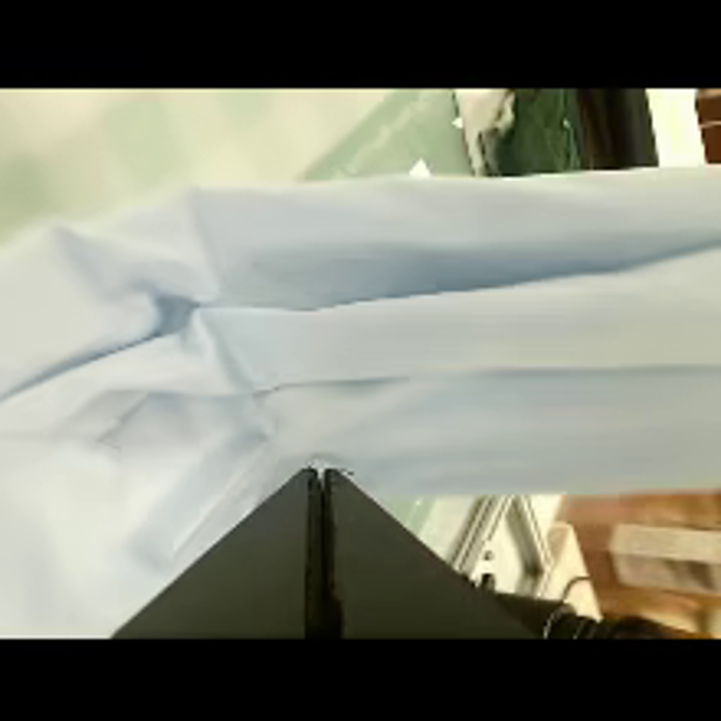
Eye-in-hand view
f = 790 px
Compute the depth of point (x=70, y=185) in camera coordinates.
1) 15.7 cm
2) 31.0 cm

2

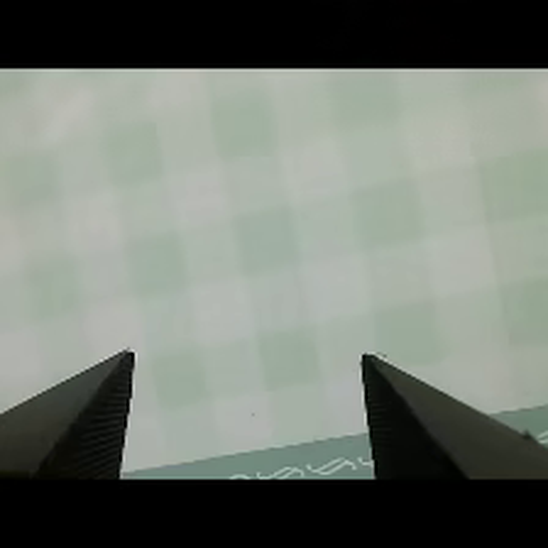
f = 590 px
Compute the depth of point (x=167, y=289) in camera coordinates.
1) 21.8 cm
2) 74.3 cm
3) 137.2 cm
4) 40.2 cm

4

